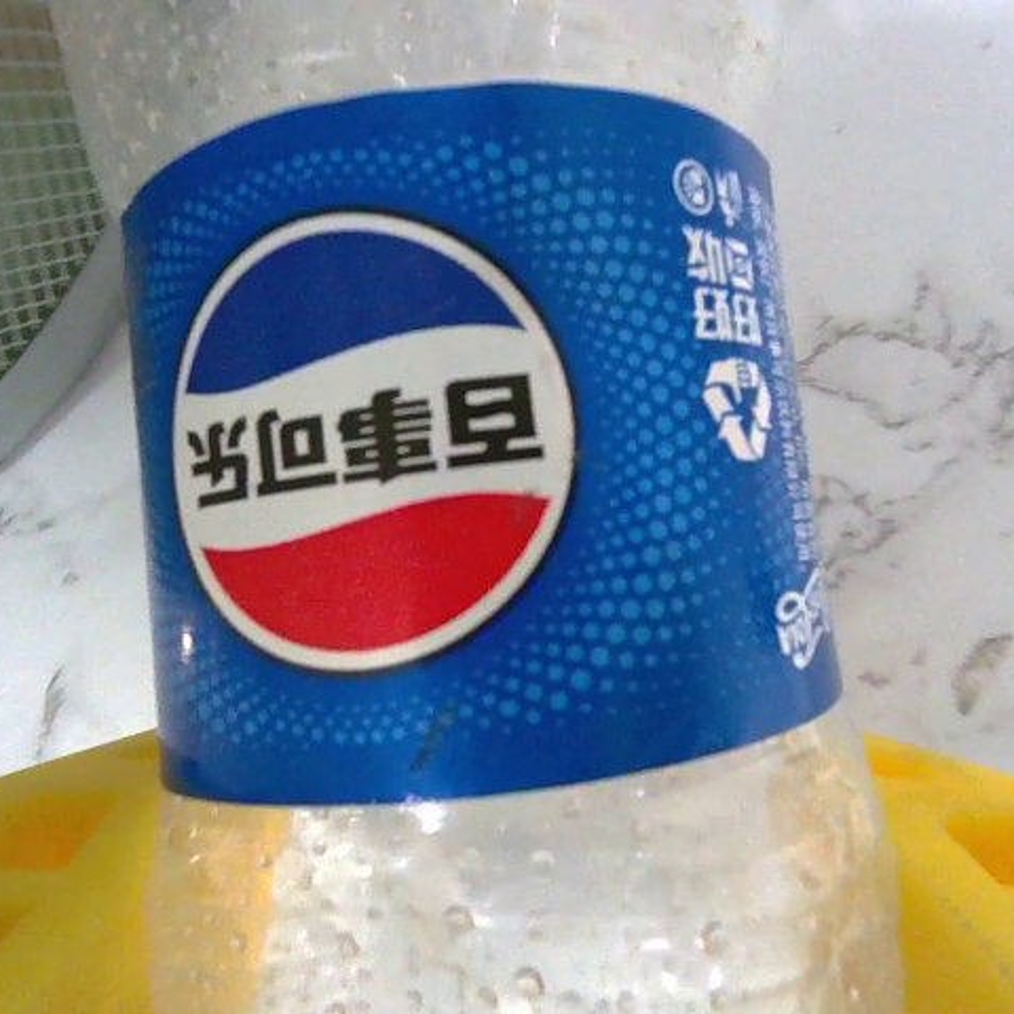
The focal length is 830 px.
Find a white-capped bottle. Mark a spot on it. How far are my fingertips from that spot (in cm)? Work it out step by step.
Where the fingertips would meet: at (531, 761), depth ≈ 9.5 cm
White-capped bottle: at (510, 738), depth ≈ 5.5 cm
Forward = object depth − fingertip depth = 5.5 − 9.5 = -4.0 cm
Right of the fingertips ≈ -0.2 cm
Down from the fingertips ≈ -1.4 cm
Total distance = √(forward² + right² + down²) = √((-4.0)² + (-0.2)² + (-1.4)²) = 4.2 cm
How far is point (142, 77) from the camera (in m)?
0.07
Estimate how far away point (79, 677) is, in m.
0.13
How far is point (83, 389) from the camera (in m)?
0.13
